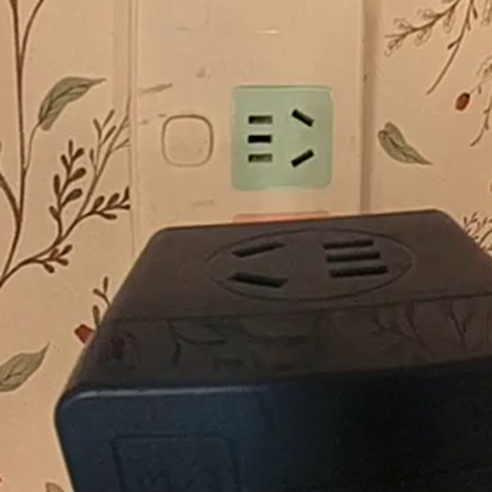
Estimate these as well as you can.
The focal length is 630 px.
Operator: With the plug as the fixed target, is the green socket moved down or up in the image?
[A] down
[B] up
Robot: A
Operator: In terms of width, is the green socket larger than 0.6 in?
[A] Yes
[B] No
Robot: A
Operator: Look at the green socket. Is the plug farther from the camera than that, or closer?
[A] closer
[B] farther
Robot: A
